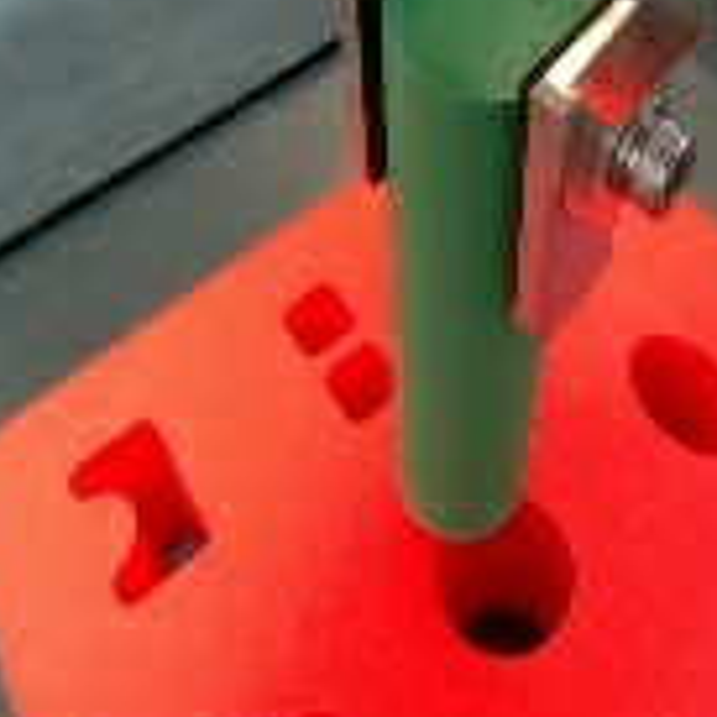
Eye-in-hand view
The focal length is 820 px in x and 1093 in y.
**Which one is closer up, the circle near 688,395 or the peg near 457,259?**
The peg.

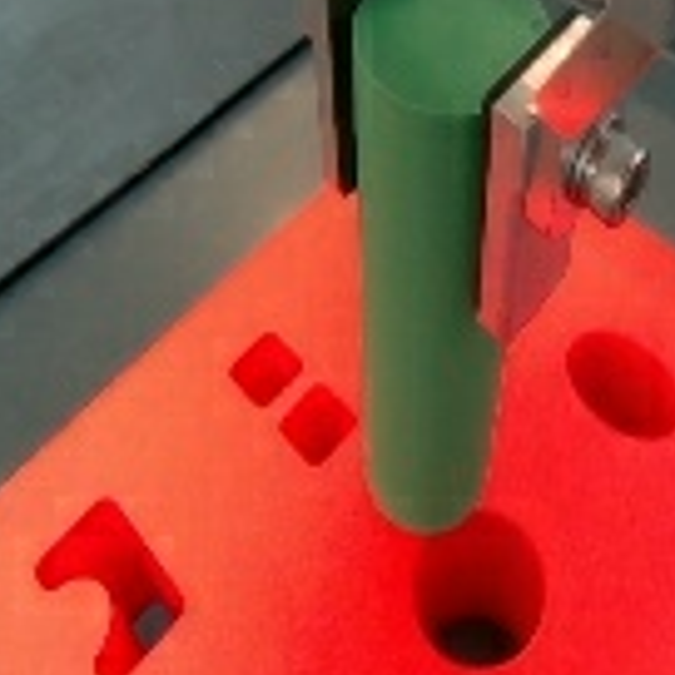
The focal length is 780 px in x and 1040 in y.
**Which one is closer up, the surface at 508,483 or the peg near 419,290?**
The peg near 419,290.

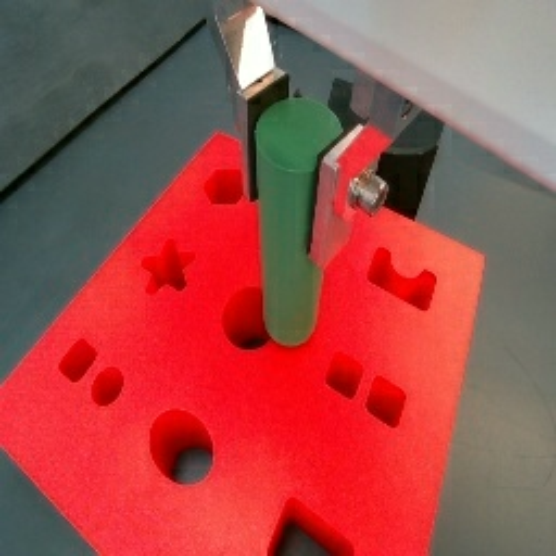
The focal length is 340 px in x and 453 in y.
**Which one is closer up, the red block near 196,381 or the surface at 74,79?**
The red block near 196,381.

